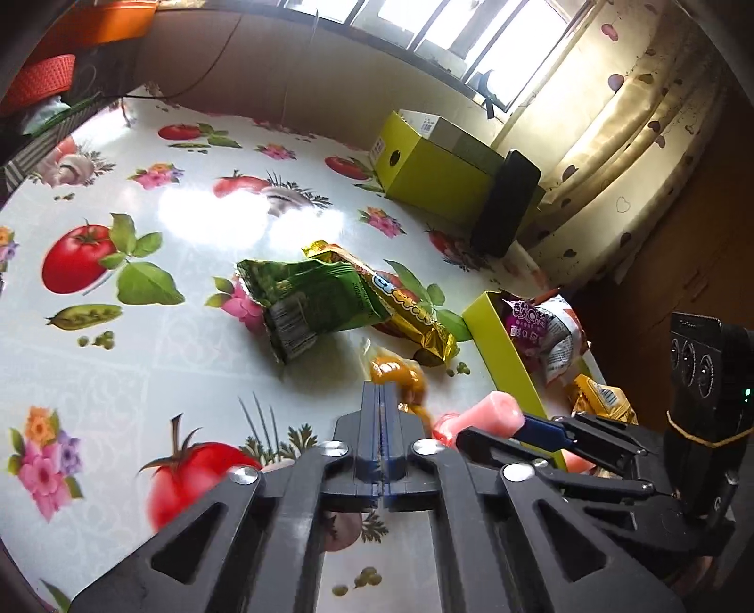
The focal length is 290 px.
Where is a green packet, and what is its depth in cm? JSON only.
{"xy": [307, 299], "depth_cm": 15.5}
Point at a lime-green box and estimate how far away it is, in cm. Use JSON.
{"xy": [417, 173], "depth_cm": 34.8}
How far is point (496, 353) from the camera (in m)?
0.225
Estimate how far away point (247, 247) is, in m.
0.195
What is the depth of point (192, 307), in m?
0.146
